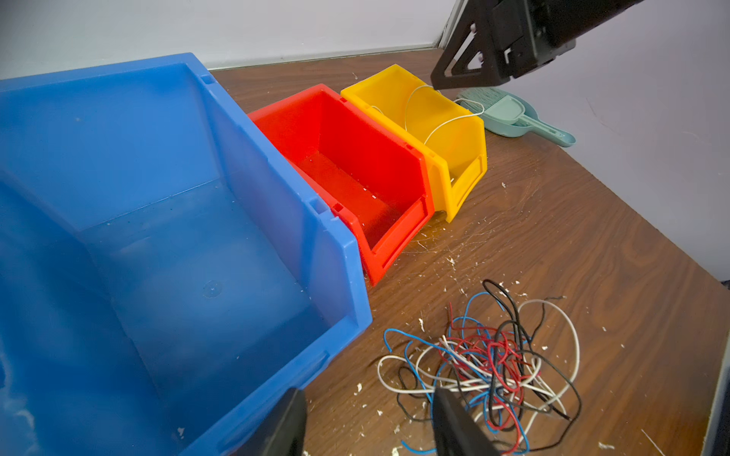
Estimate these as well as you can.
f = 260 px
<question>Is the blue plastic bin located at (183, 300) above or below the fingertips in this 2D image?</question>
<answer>In the 2D image, the blue plastic bin located at (183, 300) is above the fingertips.</answer>
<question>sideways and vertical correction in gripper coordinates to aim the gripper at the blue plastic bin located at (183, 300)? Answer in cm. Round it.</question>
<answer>You'd move 16 centimetres to the left and 5 centimetres down.</answer>
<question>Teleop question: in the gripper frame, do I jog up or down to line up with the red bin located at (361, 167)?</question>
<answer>In gripper coordinates, the vertical direction toward the red bin located at (361, 167) is up.</answer>
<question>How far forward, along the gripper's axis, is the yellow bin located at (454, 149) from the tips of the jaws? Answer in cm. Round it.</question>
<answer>I'd say 32 centimetres.</answer>
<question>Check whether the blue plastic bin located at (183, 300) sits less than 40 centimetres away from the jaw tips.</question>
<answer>Yes.</answer>
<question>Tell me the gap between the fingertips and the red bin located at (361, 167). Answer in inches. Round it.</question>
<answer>It measures 10 inches.</answer>
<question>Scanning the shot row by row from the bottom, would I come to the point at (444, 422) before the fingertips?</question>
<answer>Yes.</answer>
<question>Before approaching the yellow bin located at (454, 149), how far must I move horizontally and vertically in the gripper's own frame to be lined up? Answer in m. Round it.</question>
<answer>The in-plane displacement from the gripper axis to the yellow bin located at (454, 149) amounts to 0.13 metres to the right and 0.04 metres up.</answer>
